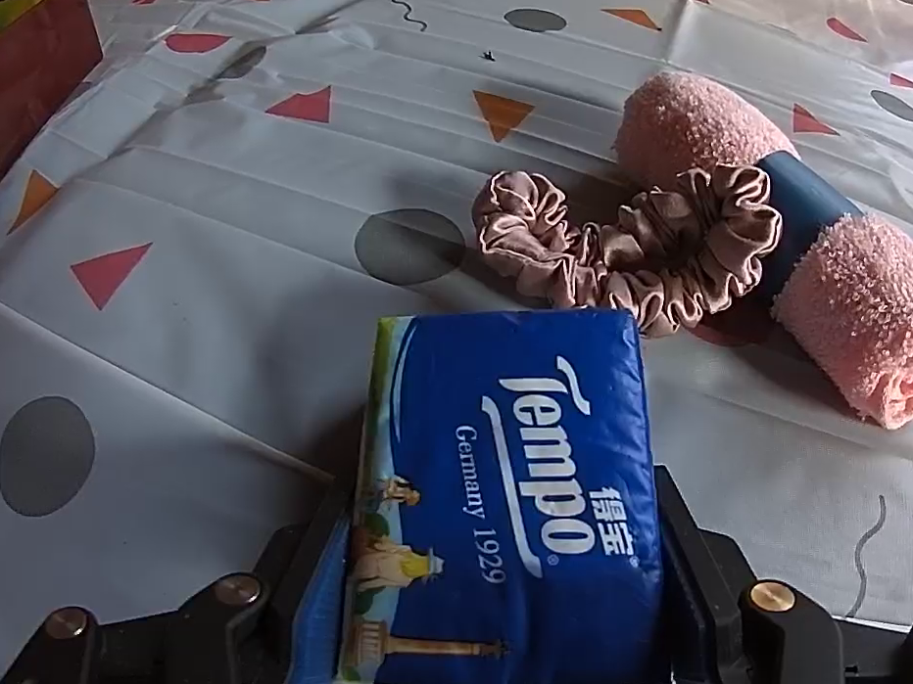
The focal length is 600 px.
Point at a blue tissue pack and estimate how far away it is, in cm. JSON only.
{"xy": [504, 535], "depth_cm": 9.1}
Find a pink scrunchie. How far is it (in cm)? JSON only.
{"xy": [679, 252], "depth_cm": 14.9}
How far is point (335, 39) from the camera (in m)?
0.244
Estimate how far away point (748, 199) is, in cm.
13.5
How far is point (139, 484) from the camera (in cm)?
11.4
